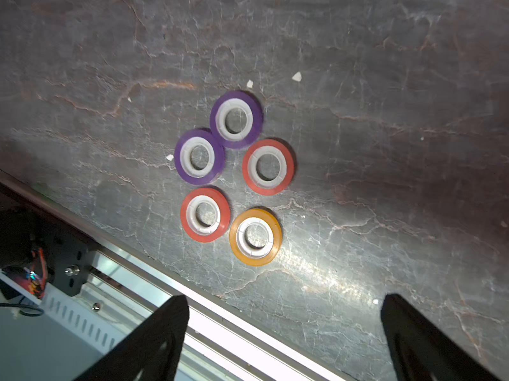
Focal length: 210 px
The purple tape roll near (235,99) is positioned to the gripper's left.
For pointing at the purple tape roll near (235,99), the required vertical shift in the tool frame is up.
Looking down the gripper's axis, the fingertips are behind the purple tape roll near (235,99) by 16.6 cm.
